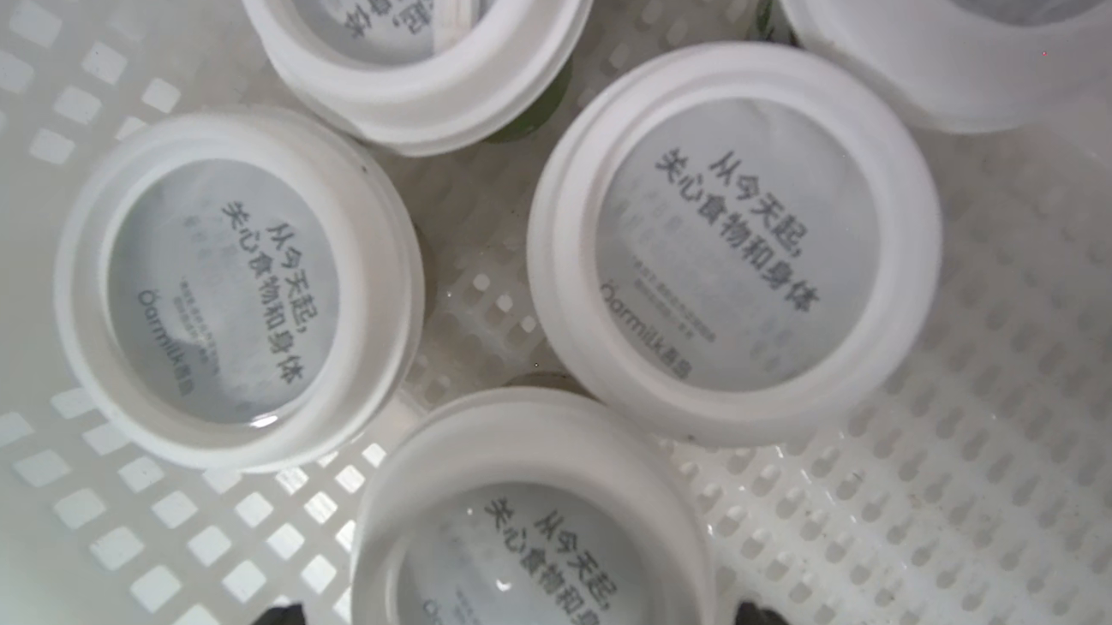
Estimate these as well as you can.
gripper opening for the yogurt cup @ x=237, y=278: 0.071 m
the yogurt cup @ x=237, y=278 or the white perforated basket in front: The yogurt cup
